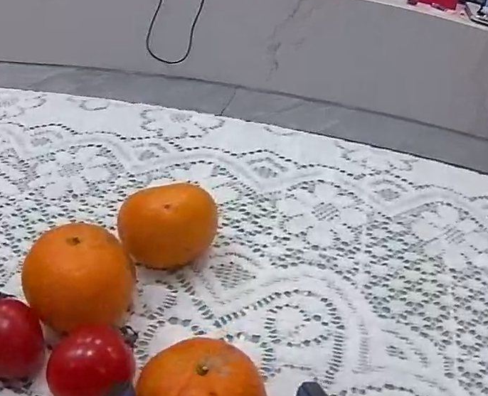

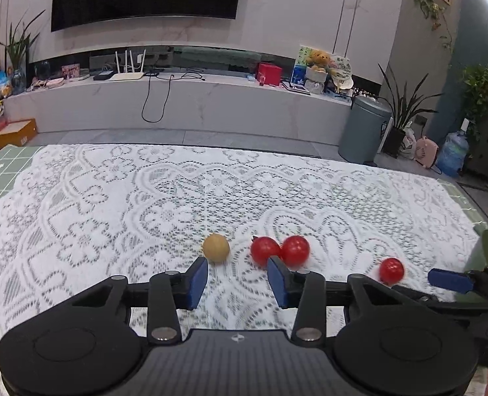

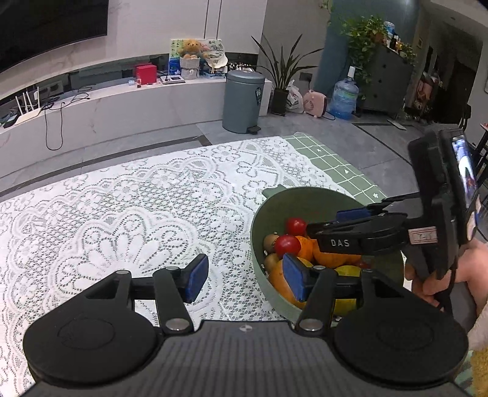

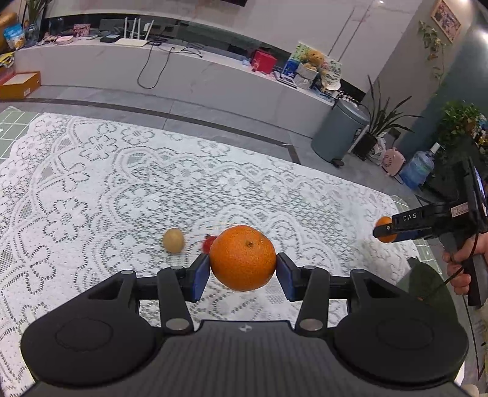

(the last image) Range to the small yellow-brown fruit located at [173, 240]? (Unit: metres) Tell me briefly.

Looks like 0.24 metres.

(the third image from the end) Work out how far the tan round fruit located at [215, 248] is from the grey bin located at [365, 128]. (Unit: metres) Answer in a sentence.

That's roughly 1.39 metres.

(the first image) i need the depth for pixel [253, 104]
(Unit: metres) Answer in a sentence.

I'd say 1.40 metres.

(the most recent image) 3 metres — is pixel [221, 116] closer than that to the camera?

Yes

